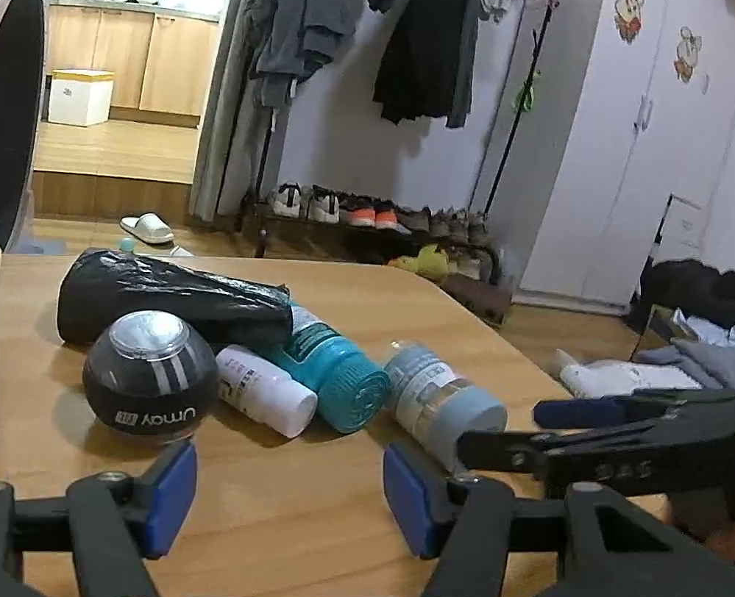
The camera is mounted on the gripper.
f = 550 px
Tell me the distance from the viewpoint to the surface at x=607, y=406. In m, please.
Approximately 0.293 meters.
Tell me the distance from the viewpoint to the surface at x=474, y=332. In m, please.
Approximately 0.512 meters.
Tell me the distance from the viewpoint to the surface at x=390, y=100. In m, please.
Approximately 2.052 meters.
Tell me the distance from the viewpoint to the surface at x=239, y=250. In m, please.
Approximately 1.979 meters.
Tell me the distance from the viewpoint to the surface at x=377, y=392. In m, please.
Approximately 0.318 meters.
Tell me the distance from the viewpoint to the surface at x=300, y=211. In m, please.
Approximately 1.973 meters.
